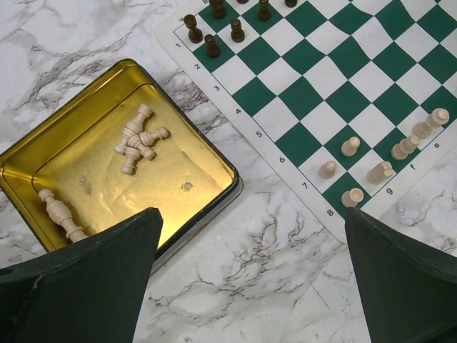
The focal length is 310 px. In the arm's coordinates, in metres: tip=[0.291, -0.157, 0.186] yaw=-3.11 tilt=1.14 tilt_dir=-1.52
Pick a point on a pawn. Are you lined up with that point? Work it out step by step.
Pawn: pixel (403, 148)
Going straight down, the gripper lands at: (264, 238)
Gap right in the image ≈ 0.138 m
Gap up in the image ≈ 0.083 m
Image right, in the arm's axes = (cos(yaw), sin(yaw)) = (cos(-3.11), sin(-3.11)) = (-1.000, -0.032)
Image up, in the arm's axes = (-sin(yaw), cos(yaw)) = (0.032, -1.000)
Move = gap right × image right + gap up × image up = 0.138 × (-1.000, -0.032) + 0.083 × (0.032, -1.000) = (-0.135, -0.087) m
New position = tip + move = (0.291, -0.157) + (-0.135, -0.087) = (0.156, -0.244) m
Length of the move = √((-0.135)² + (-0.087)²) = 0.161 m
Lined up (within 0.02 m)? 0.161 ≥ 0.02, so no
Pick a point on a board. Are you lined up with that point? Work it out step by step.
Board: pixel (340, 71)
Going straight down, the gripper lands at: (264, 238)
Gap right in the image ≈ 0.088 m
Gap up in the image ≈ 0.183 m
Image right, in the arm's axes = (cos(yaw), sin(yaw)) = (cos(-3.11), sin(-3.11)) = (-1.000, -0.032)
Image up, in the arm's axes = (-sin(yaw), cos(yaw)) = (0.032, -1.000)
Move = gap right × image right + gap up × image up = 0.088 × (-1.000, -0.032) + 0.183 × (0.032, -1.000) = (-0.082, -0.186) m
New position = tip + move = (0.291, -0.157) + (-0.082, -0.186) = (0.209, -0.343) m
Length of the move = √((-0.082)² + (-0.186)²) = 0.203 m
Lined up (within 0.02 m)? 0.203 ≥ 0.02, so no
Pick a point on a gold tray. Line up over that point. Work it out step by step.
Gold tray: pixel (63, 160)
Going straight down, the gripper lands at: (264, 238)
Gap right in the image ≈ -0.219 m
Gap up in the image ≈ 0.084 m
Image right, in the arm's axes = (cos(yaw), sin(yaw)) = (cos(-3.11), sin(-3.11)) = (-1.000, -0.032)
Image up, in the arm's axes = (-sin(yaw), cos(yaw)) = (0.032, -1.000)
Move = gap right × image right + gap up × image up = -0.219 × (-1.000, -0.032) + 0.084 × (0.032, -1.000) = (0.222, -0.077) m
New position = tip + move = (0.291, -0.157) + (0.222, -0.077) = (0.513, -0.234) m
Length of the move = √(0.222² + (-0.077)²) = 0.235 m
Already lined up (within 0.02 m)? 0.235 ≥ 0.02, so no
